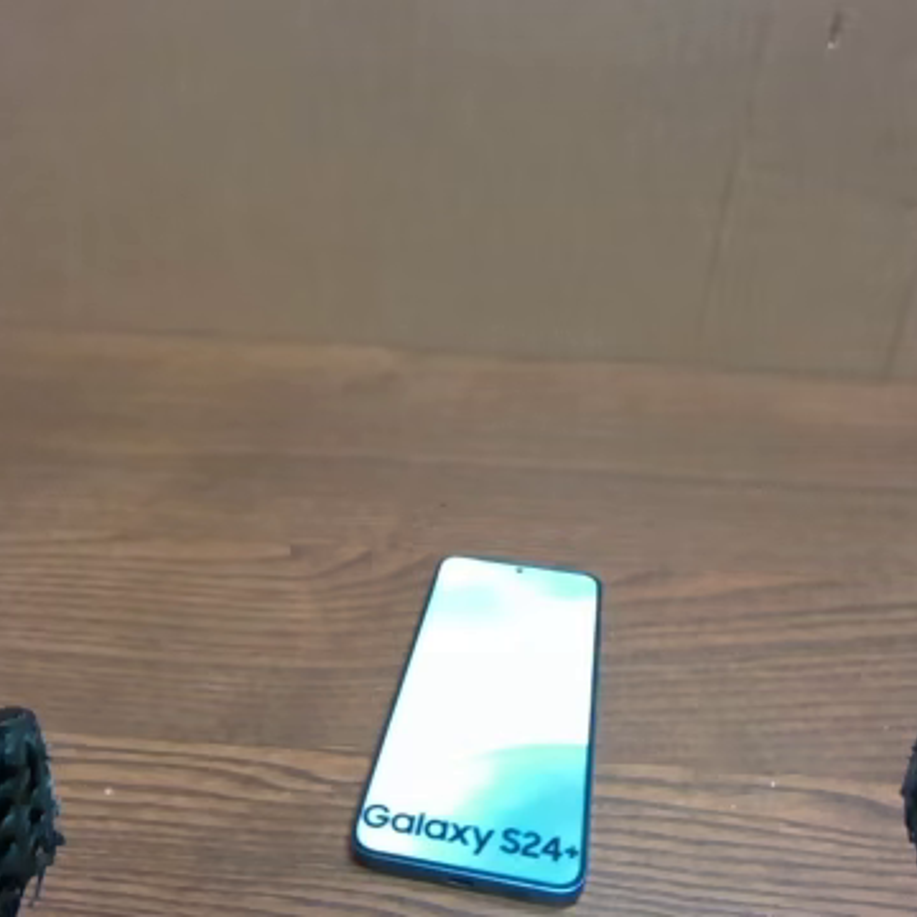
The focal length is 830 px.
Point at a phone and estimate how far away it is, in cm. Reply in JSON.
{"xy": [472, 811], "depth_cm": 27.1}
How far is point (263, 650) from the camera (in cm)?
34.1
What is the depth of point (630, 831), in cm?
27.6
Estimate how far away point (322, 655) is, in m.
0.341
